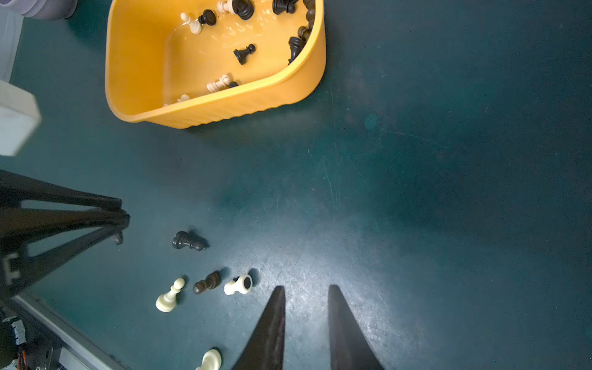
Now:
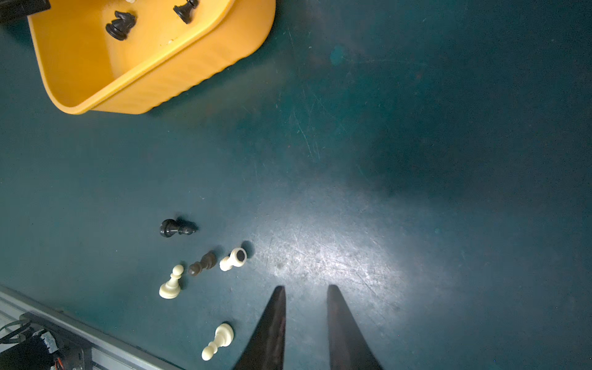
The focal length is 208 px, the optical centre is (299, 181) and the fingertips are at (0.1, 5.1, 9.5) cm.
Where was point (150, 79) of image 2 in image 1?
[205, 107]
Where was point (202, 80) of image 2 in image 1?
[245, 113]
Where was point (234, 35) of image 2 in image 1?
[287, 88]
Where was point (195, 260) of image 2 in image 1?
[201, 278]
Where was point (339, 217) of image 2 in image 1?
[350, 265]
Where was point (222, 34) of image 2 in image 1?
[280, 87]
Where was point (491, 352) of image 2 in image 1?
out of view
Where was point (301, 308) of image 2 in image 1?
[297, 349]
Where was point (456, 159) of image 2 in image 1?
[466, 236]
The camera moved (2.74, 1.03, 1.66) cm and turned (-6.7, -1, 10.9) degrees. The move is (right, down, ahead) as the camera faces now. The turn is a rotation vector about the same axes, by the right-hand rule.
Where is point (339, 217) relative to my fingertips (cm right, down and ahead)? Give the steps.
In image 1: (350, 265)
Lens distortion: small
Corrected for the turn = (350, 265) rotated by (6.7, 1, -10.9) degrees = (364, 227)
Parallax in x = 364 - 339 = 25 px
Pixels from centre = 364 - 299 = 65 px
Depth = (focal length * move right - pixels from centre * move ahead) / parallax = (208 * 2.74 - 65 * 1.66) / 25 = (569.92 - 107.9) / 25 = 462.02 / 25 = 18.5 cm
Right of the camera: about 3.6 cm
Down from the camera: about 3.0 cm
Offset = (right, down, depth) - fingertips = (3.6, 3.0, 18.5) - (0.1, 5.1, 9.5) = (3.5, -2.1, 9.0) cm
If I closed now, would that point be between the fingertips? no
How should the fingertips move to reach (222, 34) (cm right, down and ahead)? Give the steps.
In image 1: (280, 87)
Lens distortion: small
Corrected for the turn = (280, 87) rotated by (6.7, 1, -10.9) degrees = (262, 62)
Parallax in x = 262 - 222 = 40 px
Pixels from centre = 262 - 299 = -37 px
Depth = (focal length * move right - pixels from centre * move ahead) / parallax = (208 * 2.74 - (-37) * 1.66) / 40 = (569.92 - (-61.42)) / 40 = 631.34 / 40 = 15.8 cm
Right of the camera: about -5.9 cm
Down from the camera: about -10.5 cm
Offset = (right, down, depth) - fingertips = (-5.9, -10.5, 15.8) - (0.1, 5.1, 9.5) = (-6.0, -15.6, 6.3) cm
If I closed now, would that point be between the fingertips? no
